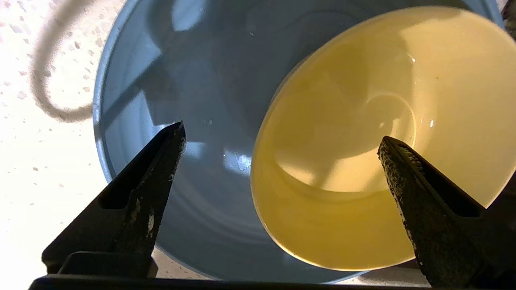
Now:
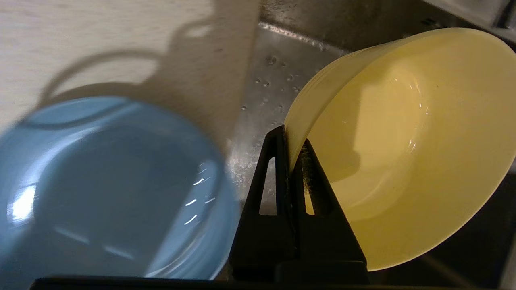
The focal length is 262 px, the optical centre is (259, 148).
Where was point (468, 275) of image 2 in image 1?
out of view
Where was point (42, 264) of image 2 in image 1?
[193, 184]
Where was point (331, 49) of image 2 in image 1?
out of view
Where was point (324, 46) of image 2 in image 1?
out of view
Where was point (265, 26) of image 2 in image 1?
out of view
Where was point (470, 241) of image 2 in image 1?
out of view
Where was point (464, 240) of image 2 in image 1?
out of view
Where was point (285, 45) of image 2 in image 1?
out of view
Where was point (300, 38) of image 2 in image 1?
out of view
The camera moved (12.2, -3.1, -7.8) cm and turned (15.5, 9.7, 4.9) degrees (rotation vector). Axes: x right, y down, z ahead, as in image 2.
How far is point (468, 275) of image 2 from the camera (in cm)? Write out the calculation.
In image 1: out of view, so can't triangulate
Depth ≈ 47.8 cm
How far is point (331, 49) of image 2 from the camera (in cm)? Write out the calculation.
In image 1: out of view, so can't triangulate
Depth ≈ 49.6 cm
